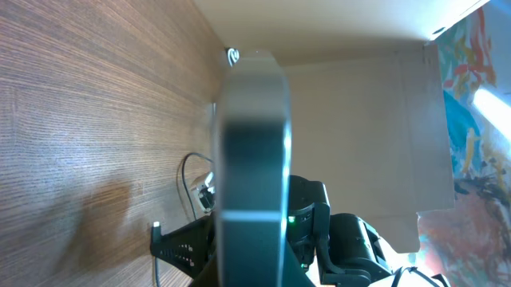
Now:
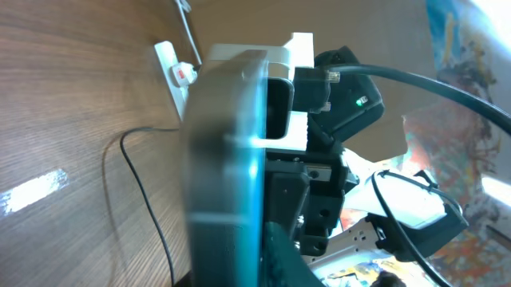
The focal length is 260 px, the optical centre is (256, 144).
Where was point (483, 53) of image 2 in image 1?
[504, 172]
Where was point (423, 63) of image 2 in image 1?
[441, 168]
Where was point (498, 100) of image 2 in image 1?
out of view
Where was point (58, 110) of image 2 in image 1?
[150, 138]
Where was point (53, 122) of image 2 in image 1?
[146, 146]
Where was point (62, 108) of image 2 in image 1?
[153, 137]
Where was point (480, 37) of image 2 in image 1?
[501, 156]
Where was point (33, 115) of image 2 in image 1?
[137, 138]
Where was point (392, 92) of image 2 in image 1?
[409, 188]
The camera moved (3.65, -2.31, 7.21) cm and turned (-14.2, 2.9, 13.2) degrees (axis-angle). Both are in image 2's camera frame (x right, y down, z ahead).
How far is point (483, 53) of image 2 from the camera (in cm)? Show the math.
In image 1: (504, 172)
Lens distortion: small
Without the rotation = (504, 172) rotated by (14.2, -2.9, -13.2) degrees = (480, 53)
Parallax in x = 480 - 483 = -3 px, too small to triangulate
Depth by eye ≈ 204.2 cm
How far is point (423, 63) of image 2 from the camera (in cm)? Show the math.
In image 1: (441, 168)
Lens distortion: small
Without the rotation = (441, 168) rotated by (14.2, -2.9, -13.2) degrees = (420, 63)
Parallax in x = 420 - 423 = -3 px, too small to triangulate
Depth by eye ≈ 87.5 cm
